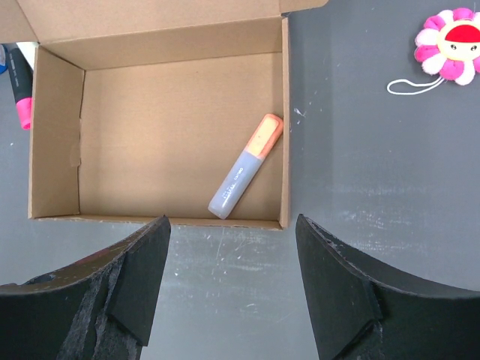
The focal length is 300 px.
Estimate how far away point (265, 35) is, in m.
0.278
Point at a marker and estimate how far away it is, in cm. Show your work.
Location: (244, 177)
Endpoints: (216, 214), (278, 117)
Apparent span = sqrt((278 - 216)**2 + (214 - 117)**2) = 115 px
Actual span ~ 11.6 cm
Distance from the camera = focal length * actual span / apparent span = 300 * 11.6 / 115 = 30.3 cm
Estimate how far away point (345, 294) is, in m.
0.084
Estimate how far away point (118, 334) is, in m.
0.085
